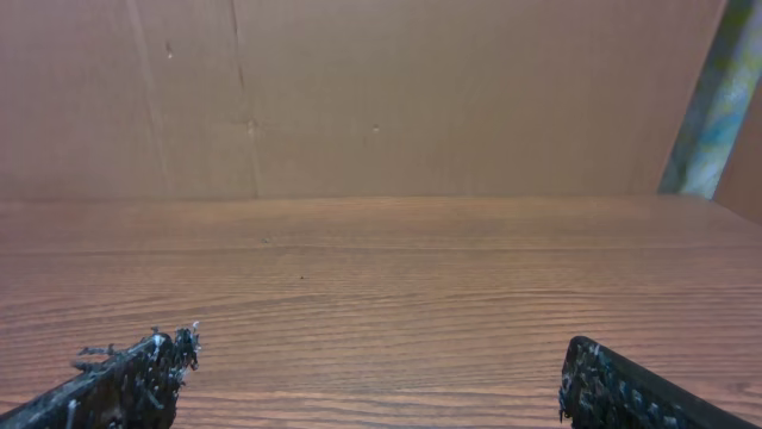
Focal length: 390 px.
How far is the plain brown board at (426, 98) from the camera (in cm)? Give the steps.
True size: about 66.6 cm
Endpoints: (248, 98), (688, 98)
Size in pixels = 688 - 248 = 440 px
Depth = focal length * true size / size in pixels = 390 * 66.6 / 440 = 59.0 cm
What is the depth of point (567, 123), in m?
0.60
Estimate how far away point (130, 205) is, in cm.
61.7
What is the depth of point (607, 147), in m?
0.61
